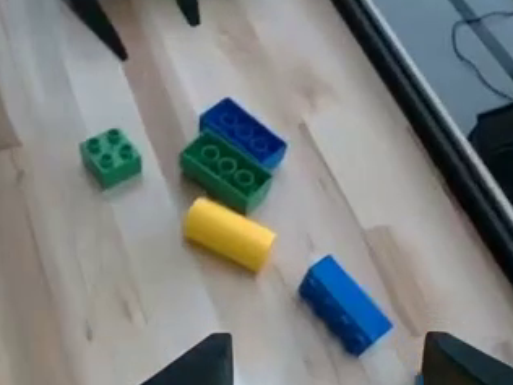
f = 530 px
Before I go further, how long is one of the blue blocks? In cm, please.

about 6 cm

